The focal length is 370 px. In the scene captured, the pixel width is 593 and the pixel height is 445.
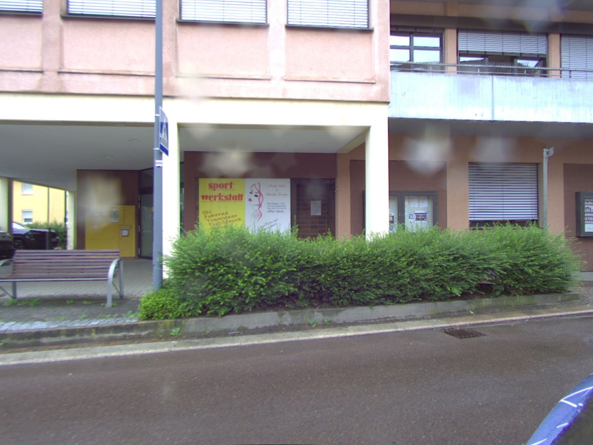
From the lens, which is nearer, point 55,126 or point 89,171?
point 55,126

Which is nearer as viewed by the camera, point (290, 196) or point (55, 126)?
point (55, 126)

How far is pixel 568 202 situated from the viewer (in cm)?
1068

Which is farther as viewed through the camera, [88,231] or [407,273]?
[88,231]

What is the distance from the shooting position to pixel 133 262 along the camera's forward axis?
35.7 feet

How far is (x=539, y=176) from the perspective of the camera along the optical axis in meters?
10.7

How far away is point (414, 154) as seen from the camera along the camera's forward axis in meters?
10.0

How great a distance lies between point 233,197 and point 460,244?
216 inches

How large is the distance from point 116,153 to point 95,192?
3.13 metres

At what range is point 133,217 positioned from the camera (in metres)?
12.1

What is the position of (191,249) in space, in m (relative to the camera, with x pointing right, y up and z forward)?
(-1.47, -0.36, 5.04)

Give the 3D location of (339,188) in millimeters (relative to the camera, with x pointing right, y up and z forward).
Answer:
(1134, 853, 9815)

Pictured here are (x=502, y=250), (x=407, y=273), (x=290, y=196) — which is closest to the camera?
(x=407, y=273)

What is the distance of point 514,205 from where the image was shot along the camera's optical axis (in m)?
10.7

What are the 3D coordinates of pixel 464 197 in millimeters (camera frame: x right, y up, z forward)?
(4542, 644, 10226)

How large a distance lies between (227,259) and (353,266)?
1.91m

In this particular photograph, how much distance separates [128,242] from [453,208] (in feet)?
32.8

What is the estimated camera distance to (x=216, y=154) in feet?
30.6

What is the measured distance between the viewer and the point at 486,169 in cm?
1050

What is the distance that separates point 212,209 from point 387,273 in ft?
16.8

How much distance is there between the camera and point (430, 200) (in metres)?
10.2

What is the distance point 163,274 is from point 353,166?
6112 millimetres

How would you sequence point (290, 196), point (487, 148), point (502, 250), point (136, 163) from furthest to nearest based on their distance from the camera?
point (136, 163), point (487, 148), point (290, 196), point (502, 250)
